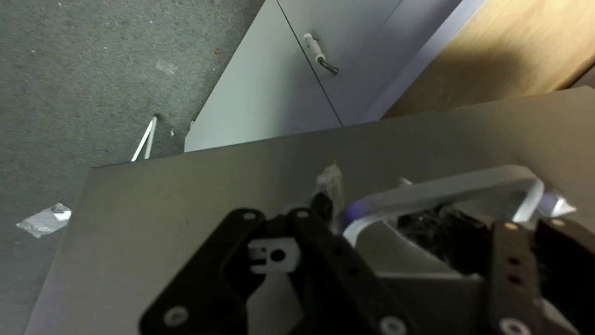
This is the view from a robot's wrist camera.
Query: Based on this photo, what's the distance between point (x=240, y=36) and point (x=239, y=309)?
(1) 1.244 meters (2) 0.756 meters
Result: 1
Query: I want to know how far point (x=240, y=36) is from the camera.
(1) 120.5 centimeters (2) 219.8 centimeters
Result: 1
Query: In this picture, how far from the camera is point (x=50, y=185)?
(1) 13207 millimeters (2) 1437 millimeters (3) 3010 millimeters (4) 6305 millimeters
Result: 2
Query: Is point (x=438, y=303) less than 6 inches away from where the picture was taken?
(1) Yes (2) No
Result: 1
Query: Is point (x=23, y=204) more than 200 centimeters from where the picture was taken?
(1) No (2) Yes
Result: 1
